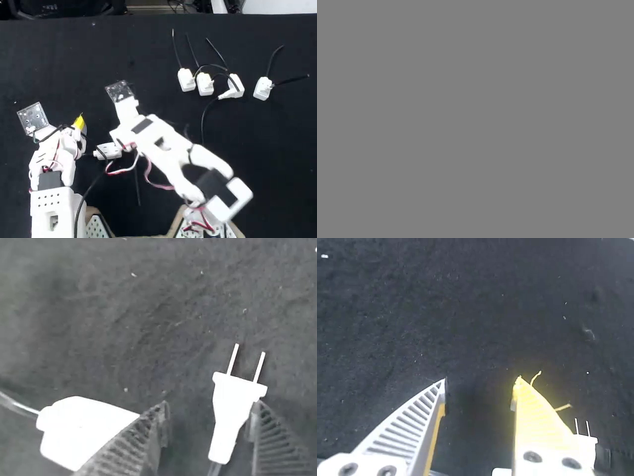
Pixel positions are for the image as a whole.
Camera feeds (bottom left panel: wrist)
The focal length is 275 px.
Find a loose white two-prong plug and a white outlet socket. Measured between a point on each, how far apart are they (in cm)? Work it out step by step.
Loose white two-prong plug: at (233, 410), depth ~ 12.6 cm
White outlet socket: at (81, 430), depth ~ 12.6 cm
Gap in the image plane ~ 7.0 cm
Depth gap = 12.6 - 12.6 = 0.0 cm
Total distance = sqrt(gap in the image plane**2 + depth gap**2) = sqrt(7.0**2 + 0.0**2) = 7.0 cm
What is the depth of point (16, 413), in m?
0.146
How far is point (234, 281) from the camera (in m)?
0.126
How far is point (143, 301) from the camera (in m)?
0.132
